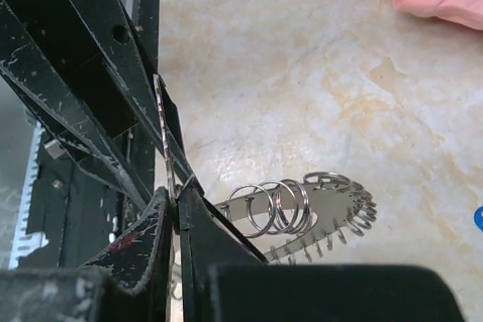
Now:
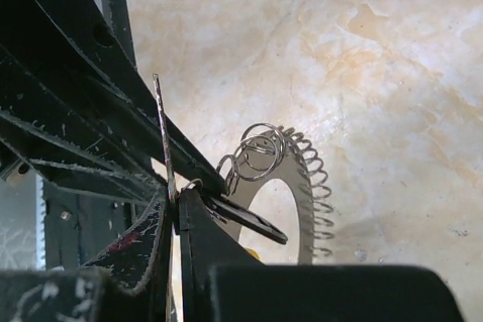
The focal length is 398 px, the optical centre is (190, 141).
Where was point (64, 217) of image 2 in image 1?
[55, 185]
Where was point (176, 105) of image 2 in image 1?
[190, 104]
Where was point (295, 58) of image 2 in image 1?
[314, 89]
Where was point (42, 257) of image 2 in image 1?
[24, 220]
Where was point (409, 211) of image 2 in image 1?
[390, 253]
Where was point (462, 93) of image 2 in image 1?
[458, 160]
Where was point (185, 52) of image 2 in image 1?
[209, 57]
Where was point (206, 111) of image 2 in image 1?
[219, 118]
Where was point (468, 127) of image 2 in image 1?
[457, 191]
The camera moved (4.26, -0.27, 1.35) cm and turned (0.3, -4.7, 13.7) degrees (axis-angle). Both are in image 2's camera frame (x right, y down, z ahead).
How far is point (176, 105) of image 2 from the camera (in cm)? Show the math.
Same point in image 1: (190, 104)
Lens distortion: small
Corrected for the turn = (190, 104) rotated by (-0.3, 4.7, -13.7) degrees = (214, 103)
Disparity in x = 214 − 176 = 38 px
Pixels from centre = 214 − 190 = 24 px
Depth = (focal length × move right − pixels from centre × move ahead) ÷ disparity = (398 × 4.26 − 24 × 1.35) ÷ 38 = (1695.48 − 32.4) ÷ 38 = 1663.08 ÷ 38 = 43.8 cm
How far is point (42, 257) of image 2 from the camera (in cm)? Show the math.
Same point in image 1: (24, 220)
Lens distortion: small
Corrected for the turn = (24, 220) rotated by (-0.3, 4.7, -13.7) degrees = (83, 252)
Disparity in x = 83 − 42 = 41 px
Pixels from centre = 83 − 190 = -107 px
Depth = (focal length × move right − pixels from centre × move ahead) ÷ disparity = (398 × 4.26 − (-107) × 1.35) ÷ 41 = (1695.48 − (-144.45)) ÷ 41 = 1839.93 ÷ 41 = 44.9 cm
